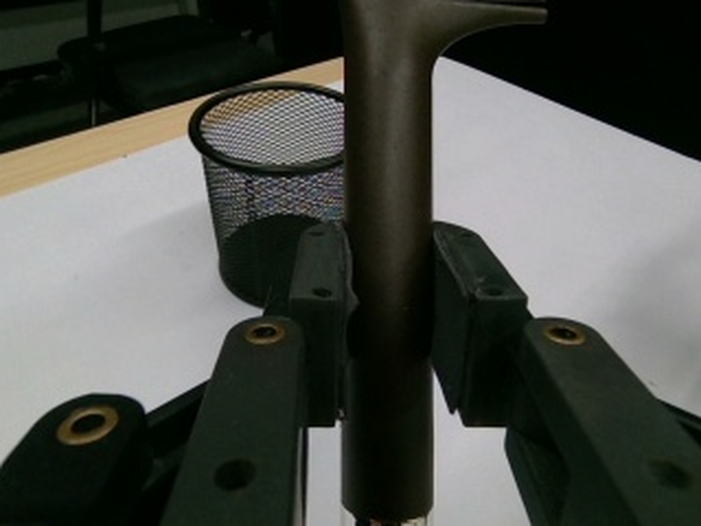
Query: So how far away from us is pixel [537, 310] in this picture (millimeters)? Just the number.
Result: 288
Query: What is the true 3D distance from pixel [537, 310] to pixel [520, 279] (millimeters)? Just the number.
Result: 26
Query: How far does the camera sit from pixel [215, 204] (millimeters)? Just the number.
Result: 243
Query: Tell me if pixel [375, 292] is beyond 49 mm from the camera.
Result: yes
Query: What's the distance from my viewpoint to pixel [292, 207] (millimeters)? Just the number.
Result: 227
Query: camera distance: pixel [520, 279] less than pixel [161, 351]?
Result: no
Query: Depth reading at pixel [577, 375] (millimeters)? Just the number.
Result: 63
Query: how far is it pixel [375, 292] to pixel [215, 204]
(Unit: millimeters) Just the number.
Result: 173
